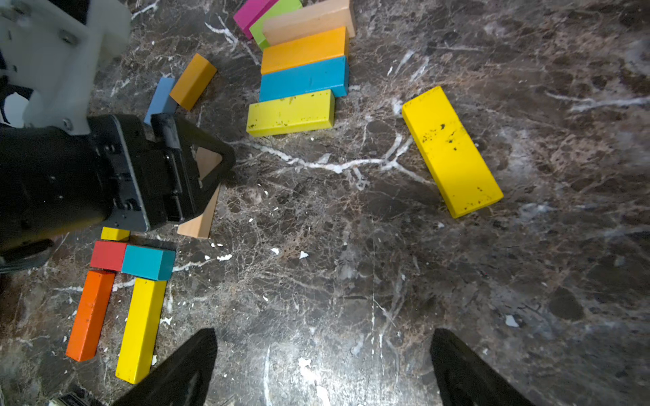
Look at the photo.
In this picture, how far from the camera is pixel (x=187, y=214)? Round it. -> Maybe 16 cm.
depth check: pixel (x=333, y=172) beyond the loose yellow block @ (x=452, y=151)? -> yep
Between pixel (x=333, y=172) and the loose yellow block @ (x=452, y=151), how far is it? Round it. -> My estimate is 9 cm.
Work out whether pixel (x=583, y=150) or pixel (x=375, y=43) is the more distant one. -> The farther one is pixel (x=375, y=43).
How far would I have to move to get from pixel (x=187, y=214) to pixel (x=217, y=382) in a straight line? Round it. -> Close to 15 cm.
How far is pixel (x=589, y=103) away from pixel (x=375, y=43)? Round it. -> They're about 16 cm apart.
